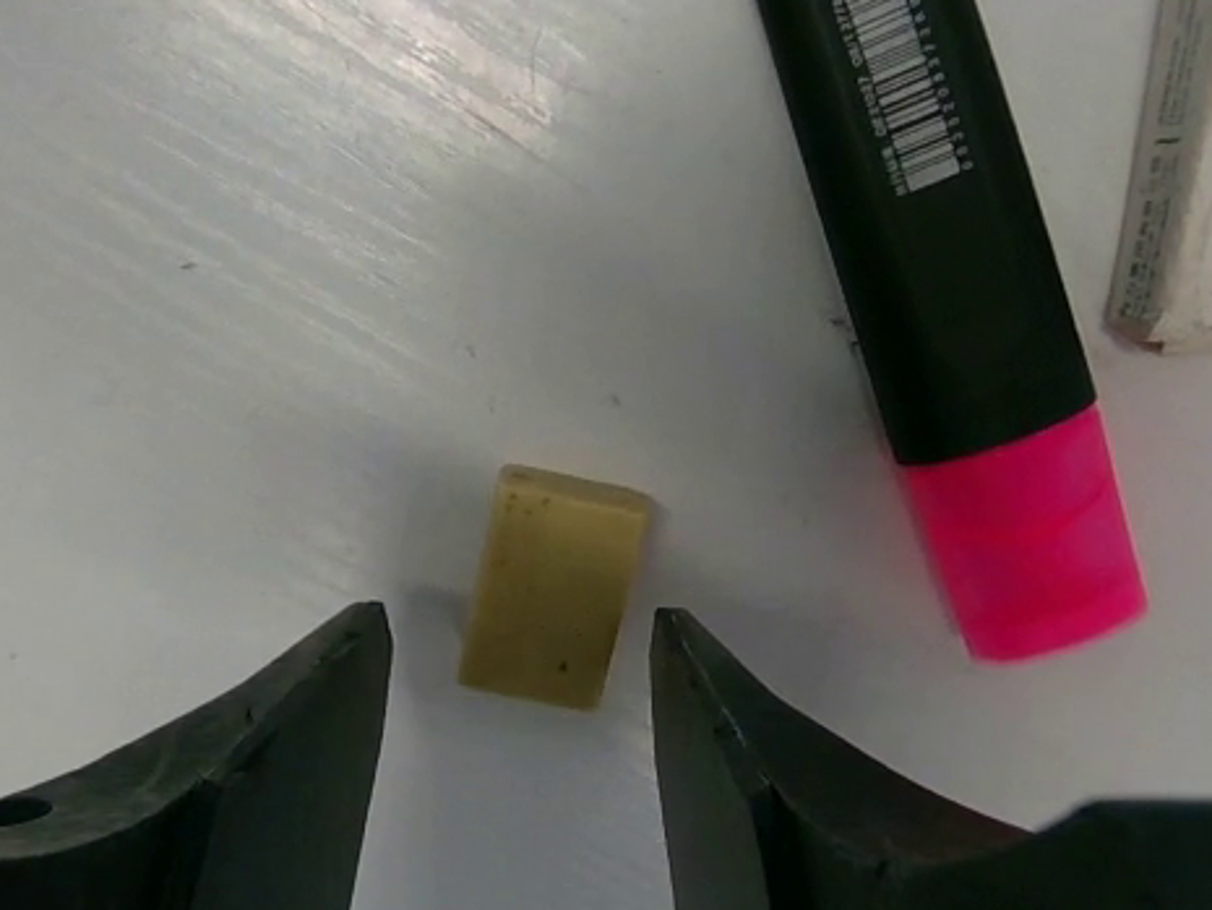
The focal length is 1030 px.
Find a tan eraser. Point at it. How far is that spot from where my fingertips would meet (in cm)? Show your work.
Where the fingertips would meet: at (514, 632), depth ≈ 14.9 cm
Tan eraser: at (564, 546), depth ≈ 14.5 cm
Ahead = object depth - fingertip depth = 14.5 - 14.9 = -0.4 cm
Right of the fingertips ≈ 0.7 cm
Down from the fingertips ≈ -1.3 cm
Total distance = sqrt(ahead^2 + right^2 + down^2) = sqrt((-0.4)^2 + 0.7^2 + (-1.3)^2) = 1.5 cm
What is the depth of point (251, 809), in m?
0.086
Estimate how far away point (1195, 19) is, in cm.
12.6
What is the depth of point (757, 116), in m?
0.139
